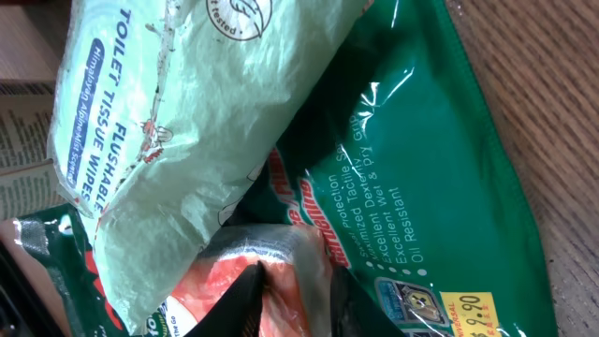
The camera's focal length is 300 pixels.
What's the camera depth reading for point (434, 207)? [centimetres] Answer in a sentence. -> It's roughly 7.6 centimeters from the lens.
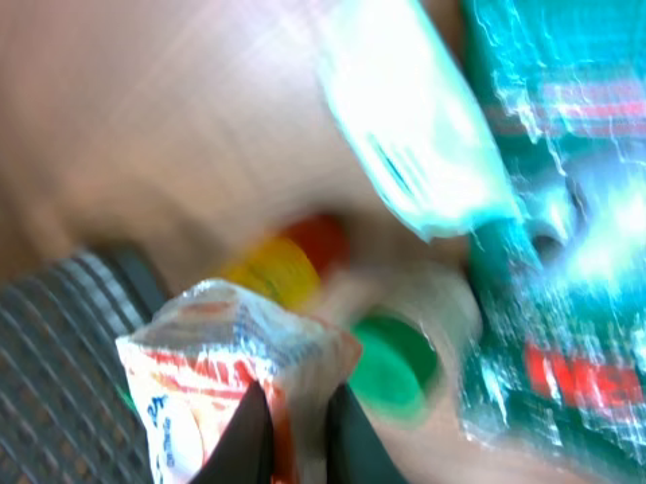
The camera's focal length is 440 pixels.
What's the camera depth reading for point (625, 22)? [centimetres] Answer in a sentence. -> It's roughly 17.6 centimeters from the lens.
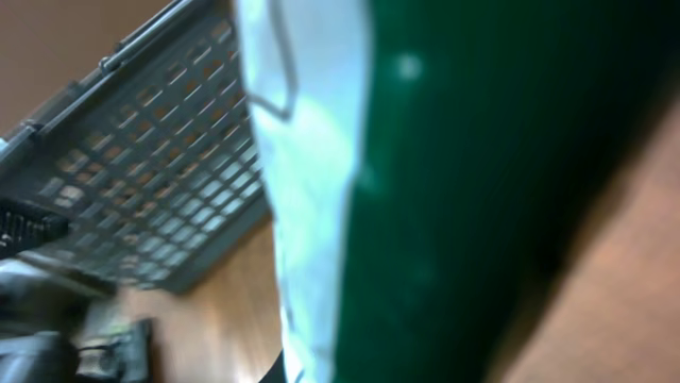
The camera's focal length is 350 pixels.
What's the camera depth reading for point (39, 339)? [centimetres] Answer in a sentence. -> It's roughly 31.9 centimeters from the lens.
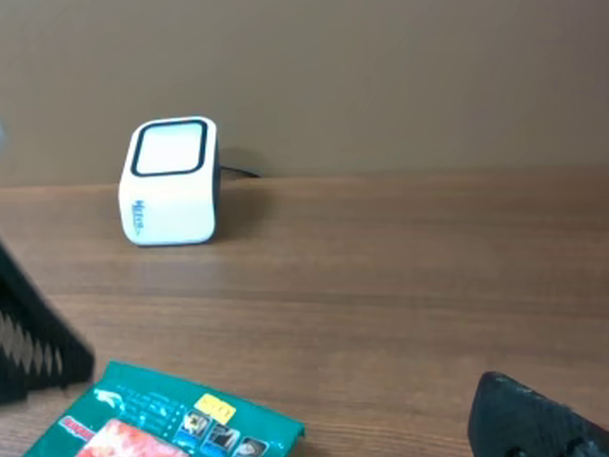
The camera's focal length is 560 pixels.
What's the camera depth reading for point (536, 88)? [centimetres] Answer in a sentence. -> It's roughly 58.1 centimeters from the lens.
